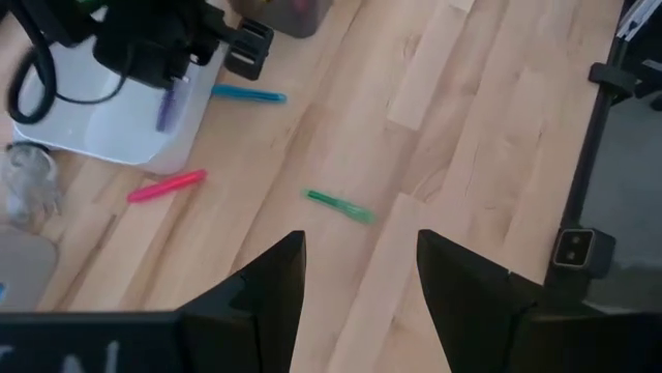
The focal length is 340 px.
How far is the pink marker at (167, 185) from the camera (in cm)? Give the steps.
Actual span ≈ 9.1 cm
Opposite edges: (127, 200), (206, 172)
Span in the image = √((206 − 127)² + (200 − 172)²) = 84 px
Distance from the camera = focal length × actual span ÷ span in the image = 340 × 9.1 ÷ 84 = 36.8 cm
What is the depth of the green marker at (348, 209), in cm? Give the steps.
Actual span ≈ 8.7 cm
Opposite edges: (304, 190), (374, 220)
Span in the image = √((374 − 304)² + (220 − 190)²) = 76 px
Distance from the camera = focal length × actual span ÷ span in the image = 340 × 8.7 ÷ 76 = 38.9 cm
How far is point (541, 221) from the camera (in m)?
0.402
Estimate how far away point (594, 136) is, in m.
0.429
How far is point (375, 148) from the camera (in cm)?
40.6
